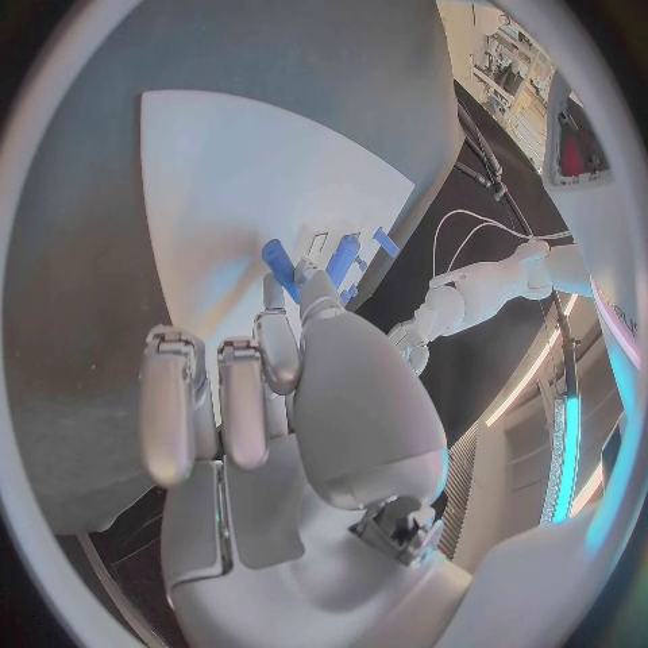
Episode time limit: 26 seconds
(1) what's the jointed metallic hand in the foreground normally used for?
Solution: gripping and handling objects
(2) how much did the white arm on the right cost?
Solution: Can't tell the arm's price from a photo.
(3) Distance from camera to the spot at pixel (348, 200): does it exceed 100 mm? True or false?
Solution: True
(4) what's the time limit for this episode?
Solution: 26 seconds
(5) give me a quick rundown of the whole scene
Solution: A silvery robot hand with jointed fingers is reaching toward some blue pieces at a pale board on a grey surface. A white robotic arm comes in from the right, with cables and light strips nearby. Cluttered shelving is visible in the background at the top right.
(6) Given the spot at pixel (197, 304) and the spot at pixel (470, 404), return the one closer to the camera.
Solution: The spot at pixel (197, 304)
